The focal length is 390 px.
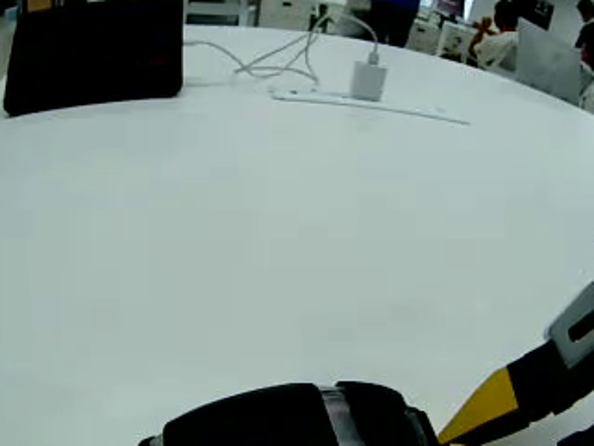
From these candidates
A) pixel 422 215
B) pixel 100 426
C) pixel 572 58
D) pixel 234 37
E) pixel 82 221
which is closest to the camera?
pixel 100 426

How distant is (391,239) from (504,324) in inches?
3.86

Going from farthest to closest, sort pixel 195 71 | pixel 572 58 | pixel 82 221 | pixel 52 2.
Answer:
pixel 52 2
pixel 572 58
pixel 195 71
pixel 82 221

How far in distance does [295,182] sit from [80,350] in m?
0.205

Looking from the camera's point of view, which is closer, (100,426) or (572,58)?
(100,426)

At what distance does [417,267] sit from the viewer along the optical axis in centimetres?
25.0

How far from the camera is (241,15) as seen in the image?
2619 millimetres

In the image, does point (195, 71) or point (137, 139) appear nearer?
point (137, 139)

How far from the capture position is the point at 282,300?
0.688 feet

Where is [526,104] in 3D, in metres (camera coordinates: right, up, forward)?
(0.573, 0.313, 0.842)

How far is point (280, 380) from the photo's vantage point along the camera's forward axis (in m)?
0.169

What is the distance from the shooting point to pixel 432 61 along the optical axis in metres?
0.987

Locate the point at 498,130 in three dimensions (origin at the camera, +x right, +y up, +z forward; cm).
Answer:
(32.4, 15.7, 56.8)

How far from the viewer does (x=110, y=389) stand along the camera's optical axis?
150 millimetres

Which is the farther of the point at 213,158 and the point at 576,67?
the point at 576,67

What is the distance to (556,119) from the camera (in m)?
0.809

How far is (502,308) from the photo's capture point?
0.753 feet

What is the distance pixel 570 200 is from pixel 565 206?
0.101ft

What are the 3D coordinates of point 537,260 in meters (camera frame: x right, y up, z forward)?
(0.199, -0.027, 0.281)

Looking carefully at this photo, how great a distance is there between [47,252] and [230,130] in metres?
0.220

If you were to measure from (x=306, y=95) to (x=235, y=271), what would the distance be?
33.9cm

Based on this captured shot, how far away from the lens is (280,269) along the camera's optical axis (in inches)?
9.05

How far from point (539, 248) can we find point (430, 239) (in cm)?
11.5
